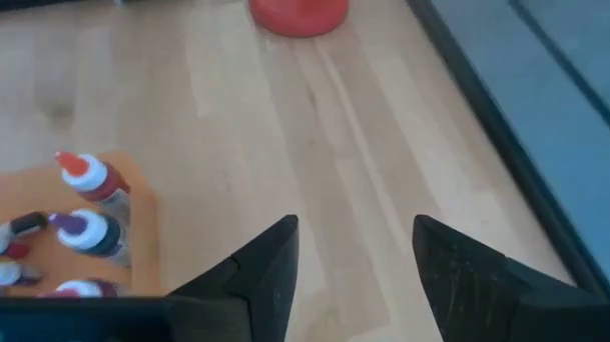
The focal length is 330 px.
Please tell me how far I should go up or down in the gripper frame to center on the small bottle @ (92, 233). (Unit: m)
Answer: Move the gripper 0.07 m down.
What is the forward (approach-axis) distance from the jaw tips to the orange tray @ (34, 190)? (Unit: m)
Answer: 0.19 m more.
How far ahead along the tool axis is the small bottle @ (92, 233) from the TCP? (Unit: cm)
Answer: 11 cm from the fingertips.
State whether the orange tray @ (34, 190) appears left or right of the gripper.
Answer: Easy: left.
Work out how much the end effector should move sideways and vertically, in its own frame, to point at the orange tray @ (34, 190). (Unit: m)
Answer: You'd move 0.28 m left and 0.06 m down.
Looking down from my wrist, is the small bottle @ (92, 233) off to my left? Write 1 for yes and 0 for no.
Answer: 1
